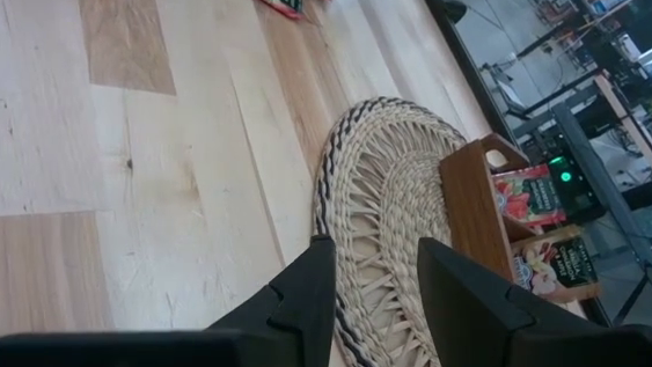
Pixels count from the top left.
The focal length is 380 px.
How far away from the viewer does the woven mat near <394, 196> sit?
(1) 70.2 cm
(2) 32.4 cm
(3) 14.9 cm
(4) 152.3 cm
(2) 32.4 cm

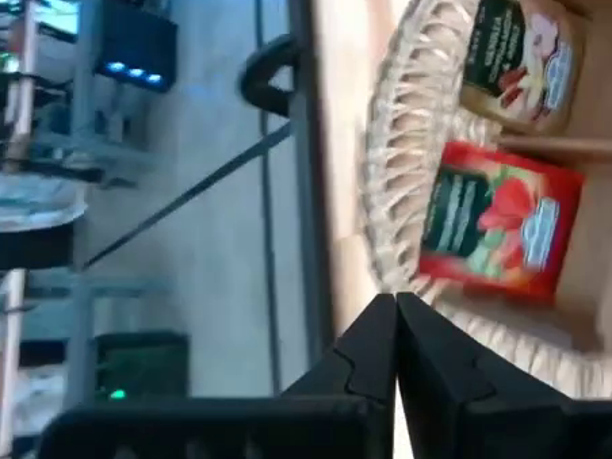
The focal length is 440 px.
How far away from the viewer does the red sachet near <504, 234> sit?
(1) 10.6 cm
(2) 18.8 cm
(2) 18.8 cm

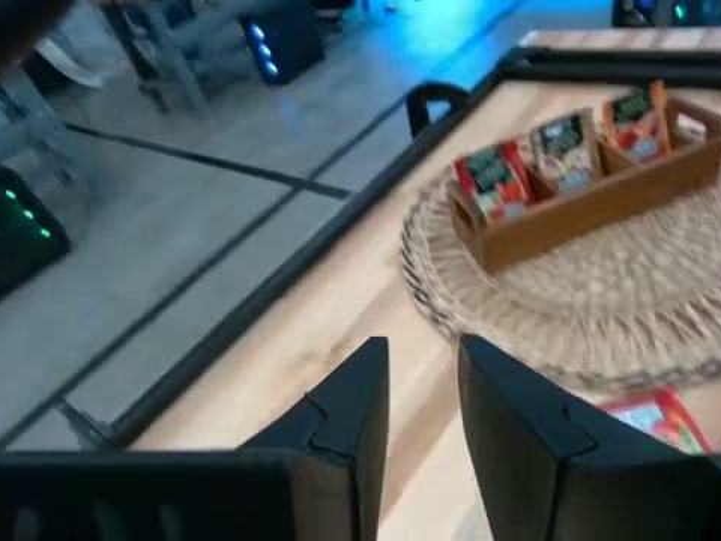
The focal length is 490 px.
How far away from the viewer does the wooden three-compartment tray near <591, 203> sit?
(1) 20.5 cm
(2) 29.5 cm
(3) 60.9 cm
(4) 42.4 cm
(4) 42.4 cm

